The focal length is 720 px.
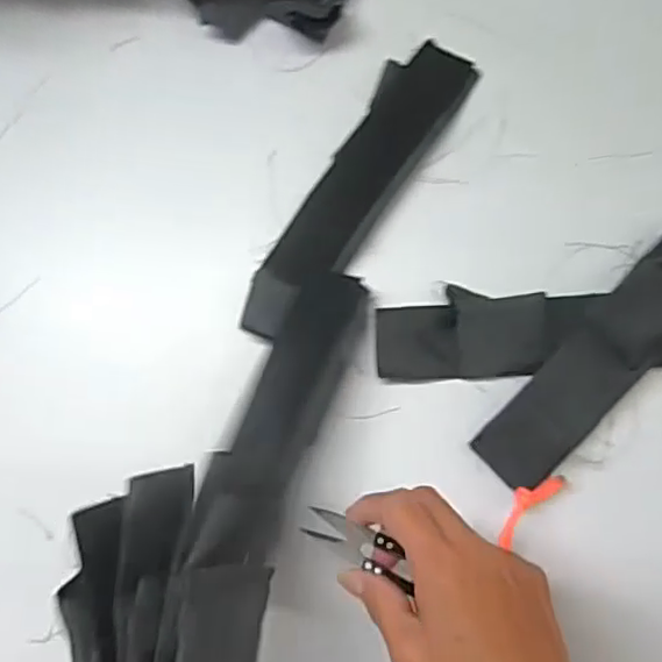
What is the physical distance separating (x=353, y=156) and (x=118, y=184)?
0.539 ft

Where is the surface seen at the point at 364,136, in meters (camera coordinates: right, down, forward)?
(0.022, -0.126, 0.467)

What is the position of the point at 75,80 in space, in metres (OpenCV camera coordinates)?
(-0.176, -0.172, 0.495)

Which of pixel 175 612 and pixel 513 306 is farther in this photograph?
pixel 513 306

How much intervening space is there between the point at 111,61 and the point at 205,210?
0.400 ft

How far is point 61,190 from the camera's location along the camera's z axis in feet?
1.62

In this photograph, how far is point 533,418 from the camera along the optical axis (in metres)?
0.42

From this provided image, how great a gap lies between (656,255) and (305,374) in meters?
0.21

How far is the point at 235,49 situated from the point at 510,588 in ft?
1.26

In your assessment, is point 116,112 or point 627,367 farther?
point 116,112

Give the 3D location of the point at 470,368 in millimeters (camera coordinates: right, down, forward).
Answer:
(84, 23, 434)

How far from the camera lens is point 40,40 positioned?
49.8cm

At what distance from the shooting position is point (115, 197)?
49.5cm

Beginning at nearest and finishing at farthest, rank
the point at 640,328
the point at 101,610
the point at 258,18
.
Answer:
the point at 101,610
the point at 640,328
the point at 258,18

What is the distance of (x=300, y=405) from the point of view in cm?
40.2

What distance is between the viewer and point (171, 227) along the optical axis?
490 mm

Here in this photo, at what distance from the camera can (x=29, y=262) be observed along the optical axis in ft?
1.60

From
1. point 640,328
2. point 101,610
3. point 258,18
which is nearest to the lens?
point 101,610

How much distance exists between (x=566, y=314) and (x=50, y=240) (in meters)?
0.34

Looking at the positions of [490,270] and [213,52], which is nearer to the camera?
[490,270]

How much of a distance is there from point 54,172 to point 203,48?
0.13m

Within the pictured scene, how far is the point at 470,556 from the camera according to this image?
1.003 ft

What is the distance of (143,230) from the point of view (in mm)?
494
